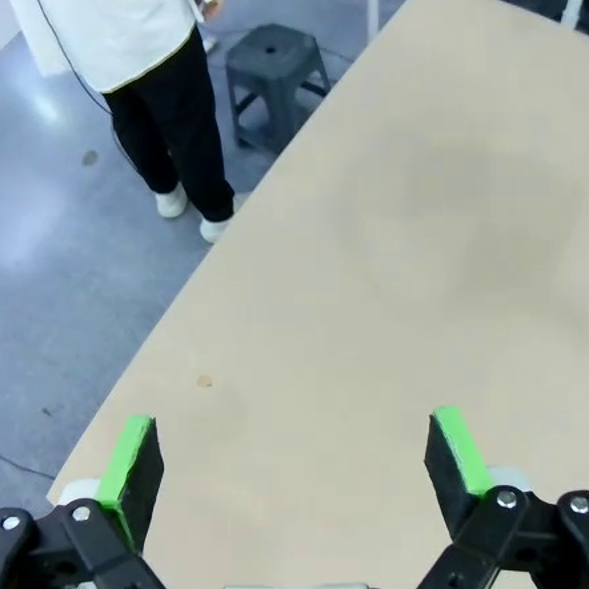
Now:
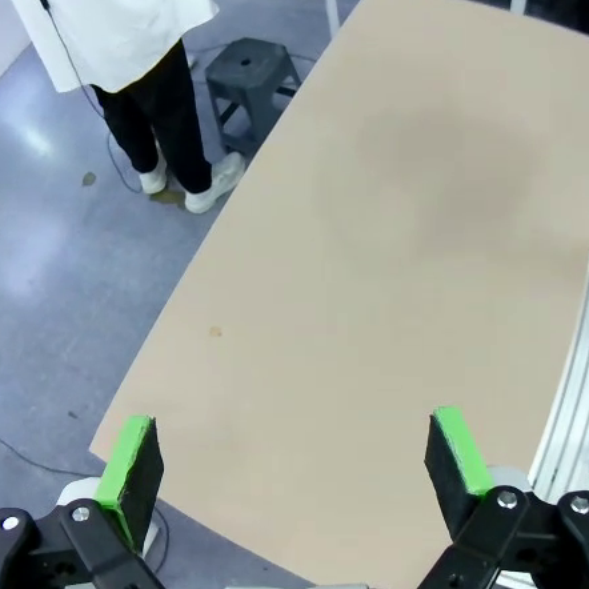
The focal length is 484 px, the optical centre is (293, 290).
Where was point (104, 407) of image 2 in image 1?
[81, 407]
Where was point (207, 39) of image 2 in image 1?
[231, 21]
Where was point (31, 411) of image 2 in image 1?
[4, 400]
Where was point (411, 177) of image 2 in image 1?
[459, 216]
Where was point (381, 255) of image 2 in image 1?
[416, 310]
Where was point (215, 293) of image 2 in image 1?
[208, 333]
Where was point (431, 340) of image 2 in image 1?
[464, 424]
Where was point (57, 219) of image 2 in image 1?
[53, 197]
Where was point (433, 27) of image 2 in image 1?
[494, 37]
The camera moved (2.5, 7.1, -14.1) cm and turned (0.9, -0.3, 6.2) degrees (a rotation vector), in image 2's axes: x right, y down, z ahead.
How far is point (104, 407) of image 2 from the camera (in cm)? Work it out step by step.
Same point in image 1: (81, 407)
Lens distortion: too large to triangulate
Estimated depth ~ 167.6 cm
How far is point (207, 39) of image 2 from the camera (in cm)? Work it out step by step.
Same point in image 1: (231, 21)
Lens distortion: too large to triangulate
Estimated depth ~ 242.2 cm
